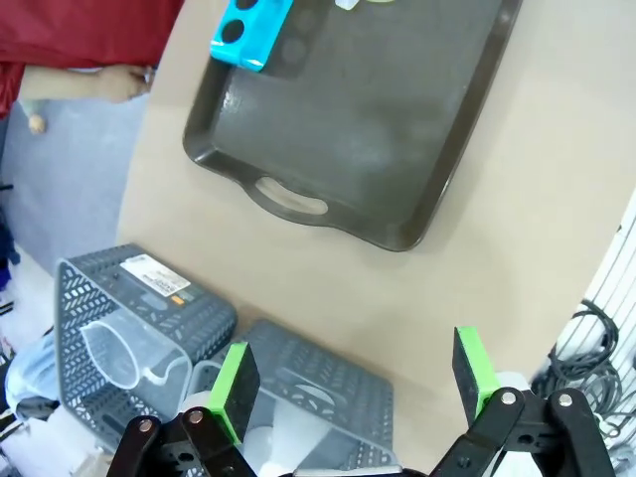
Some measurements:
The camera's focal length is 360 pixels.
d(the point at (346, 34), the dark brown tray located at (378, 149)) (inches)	5
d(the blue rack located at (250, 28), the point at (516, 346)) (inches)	18
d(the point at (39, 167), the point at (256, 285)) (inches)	84
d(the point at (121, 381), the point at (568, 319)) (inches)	22
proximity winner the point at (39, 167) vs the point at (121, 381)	point at (121, 381)
